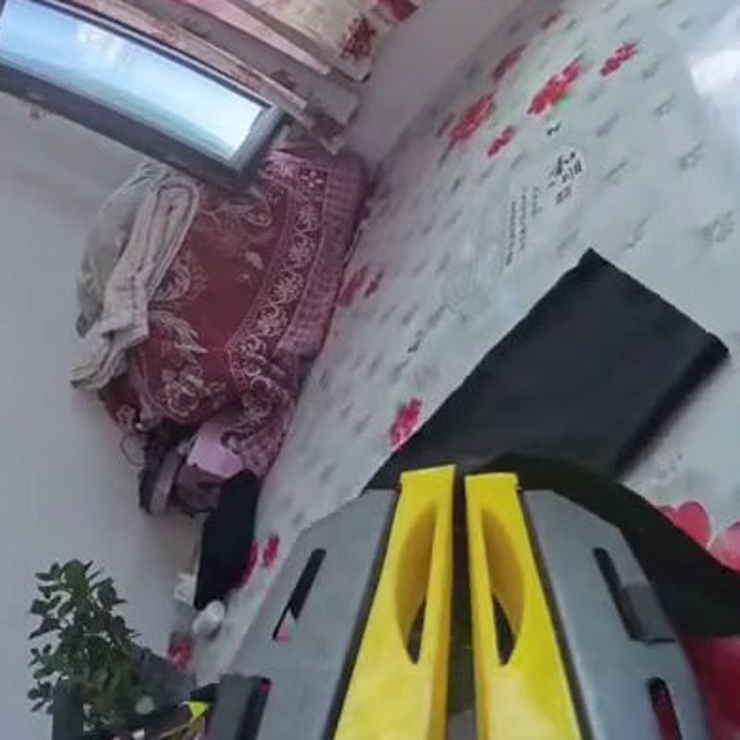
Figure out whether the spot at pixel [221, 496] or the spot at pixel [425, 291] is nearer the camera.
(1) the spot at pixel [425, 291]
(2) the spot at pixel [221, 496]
1
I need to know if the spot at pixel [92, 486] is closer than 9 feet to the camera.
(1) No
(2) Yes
2
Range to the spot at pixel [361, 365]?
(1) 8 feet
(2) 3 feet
2
